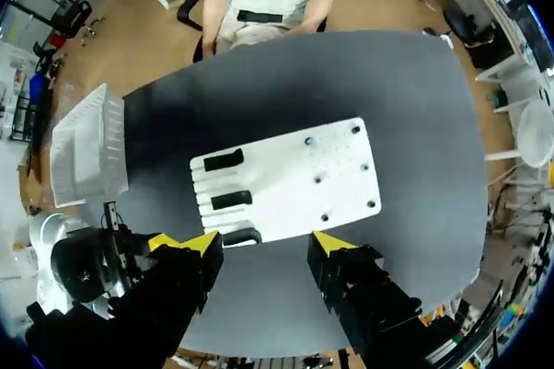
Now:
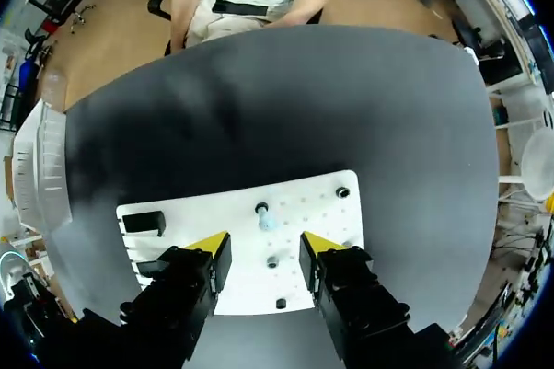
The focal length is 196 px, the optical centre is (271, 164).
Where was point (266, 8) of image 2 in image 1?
[281, 16]
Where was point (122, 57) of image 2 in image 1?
[140, 65]
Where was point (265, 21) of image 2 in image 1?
[284, 28]
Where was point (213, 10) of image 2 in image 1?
[238, 19]
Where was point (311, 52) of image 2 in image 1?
[328, 50]
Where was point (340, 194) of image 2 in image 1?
[356, 129]
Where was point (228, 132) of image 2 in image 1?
[283, 98]
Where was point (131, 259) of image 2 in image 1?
[198, 203]
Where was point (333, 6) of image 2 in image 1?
[335, 10]
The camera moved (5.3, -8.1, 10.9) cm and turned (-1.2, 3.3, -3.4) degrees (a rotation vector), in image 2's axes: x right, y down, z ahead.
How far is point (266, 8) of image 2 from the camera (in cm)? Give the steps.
In image 1: (281, 16)
Lens distortion: too large to triangulate
Depth ≈ 41.9 cm
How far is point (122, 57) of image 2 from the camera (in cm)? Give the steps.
In image 1: (140, 65)
Lens distortion: too large to triangulate
Depth ≈ 101.0 cm
